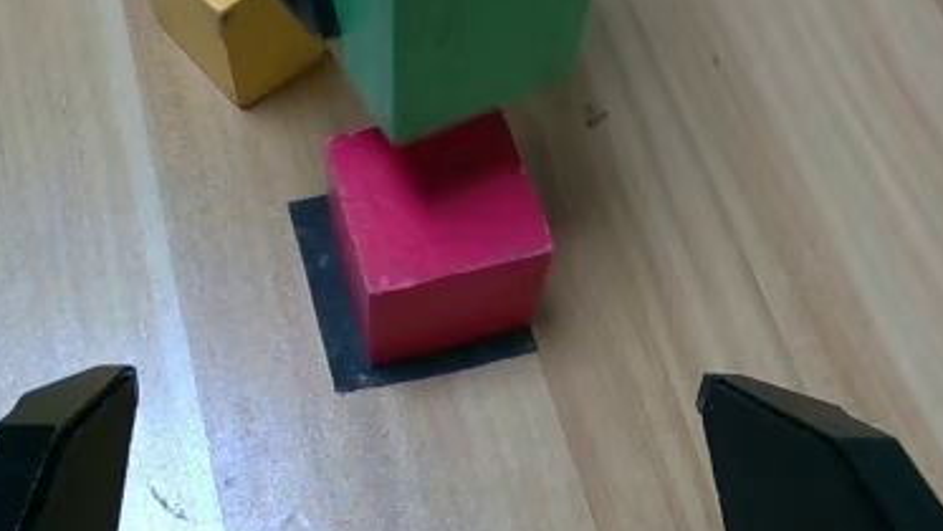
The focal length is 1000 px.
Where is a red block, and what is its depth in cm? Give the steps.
Position in the image: (441, 231)
Edges: (343, 255), (539, 206)
Span in pixels = sqrt((539 - 343)**2 + (255 - 206)**2) = 202 px
Real span ~ 4.3 cm
Distance = focal length * real span / span in pixels = 1000 * 4.3 / 202 = 21.3 cm
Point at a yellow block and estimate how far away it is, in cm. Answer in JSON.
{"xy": [216, 3], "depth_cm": 24.0}
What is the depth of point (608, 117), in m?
0.268
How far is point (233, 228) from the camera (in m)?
0.260
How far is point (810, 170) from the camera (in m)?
0.257
